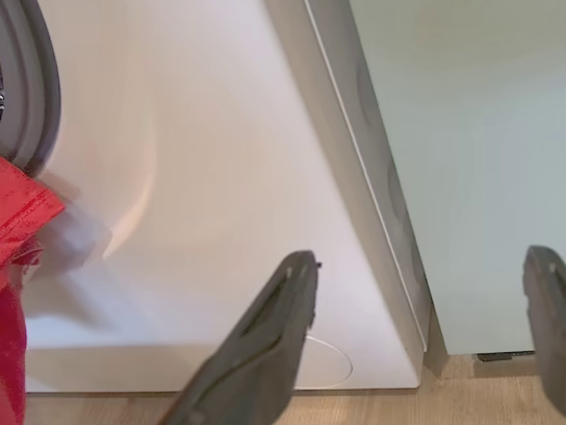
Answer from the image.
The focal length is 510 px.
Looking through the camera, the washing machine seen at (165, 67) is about 28.3 cm away.
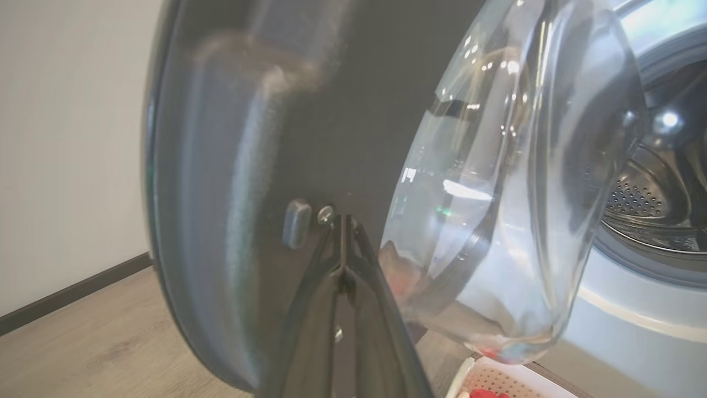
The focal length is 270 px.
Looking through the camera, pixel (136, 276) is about 72.6 cm away.
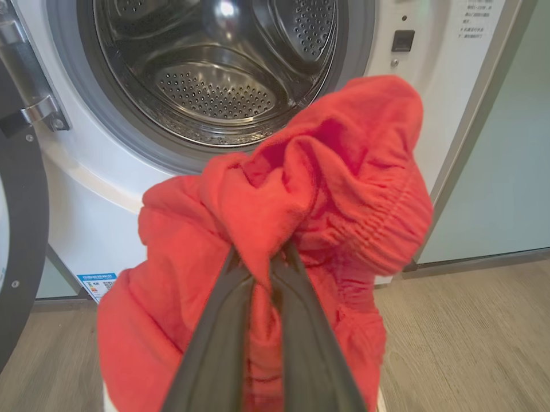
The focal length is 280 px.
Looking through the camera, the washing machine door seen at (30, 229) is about 29.8 cm away.
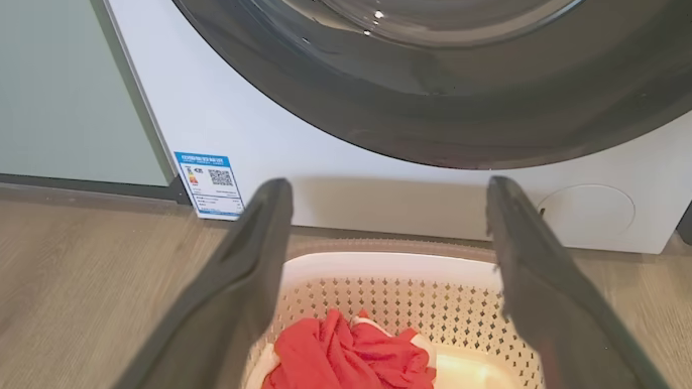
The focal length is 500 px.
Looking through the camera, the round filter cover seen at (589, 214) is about 55.2 cm away.
